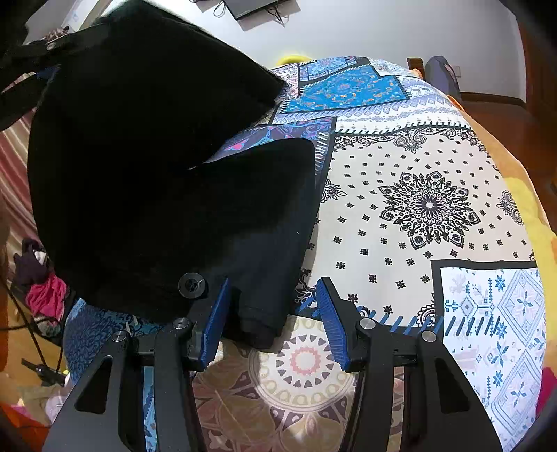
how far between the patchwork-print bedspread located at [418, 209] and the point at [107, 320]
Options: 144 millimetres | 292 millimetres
292 millimetres
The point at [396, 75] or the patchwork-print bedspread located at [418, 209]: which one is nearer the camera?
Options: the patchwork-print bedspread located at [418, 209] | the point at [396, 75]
the patchwork-print bedspread located at [418, 209]
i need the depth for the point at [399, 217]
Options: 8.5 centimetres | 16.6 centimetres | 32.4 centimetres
16.6 centimetres
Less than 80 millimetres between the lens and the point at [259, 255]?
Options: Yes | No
No
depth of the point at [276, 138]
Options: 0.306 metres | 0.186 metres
0.306 metres
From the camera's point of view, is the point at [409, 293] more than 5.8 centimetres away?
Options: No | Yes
Yes
